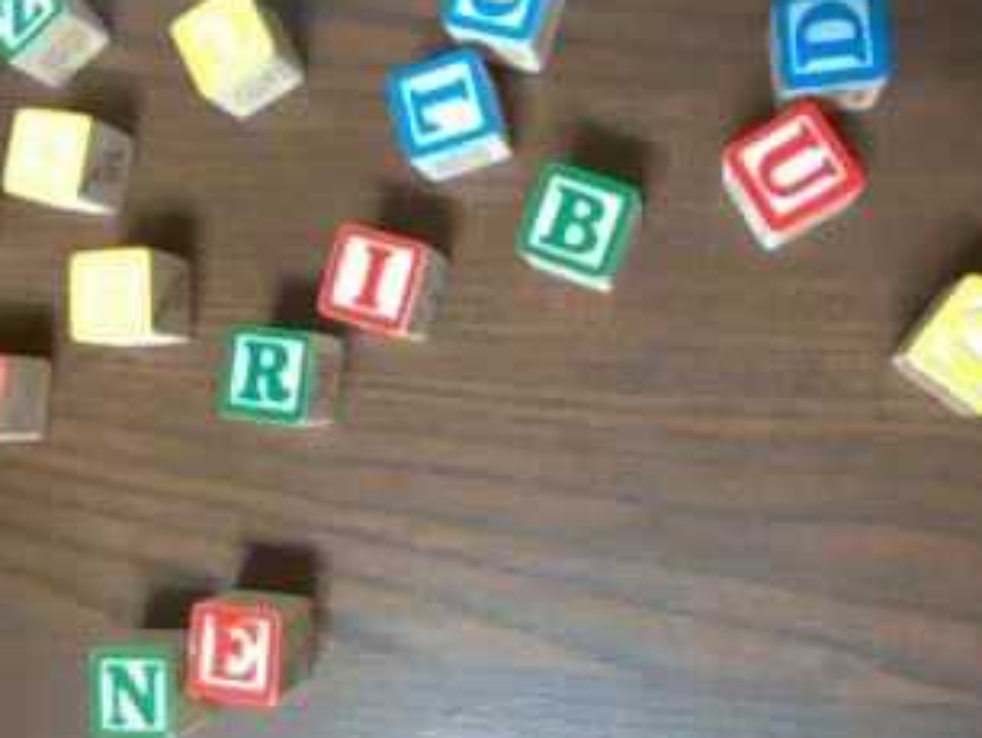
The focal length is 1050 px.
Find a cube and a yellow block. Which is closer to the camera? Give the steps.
Cube: at (980, 348), depth ≈ 28.8 cm
Yellow block: at (223, 33), depth ≈ 35.1 cm
Depths: 28.8 < 35.1
Closer: cube
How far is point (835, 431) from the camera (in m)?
0.323
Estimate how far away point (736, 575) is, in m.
0.326
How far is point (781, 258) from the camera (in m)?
0.331
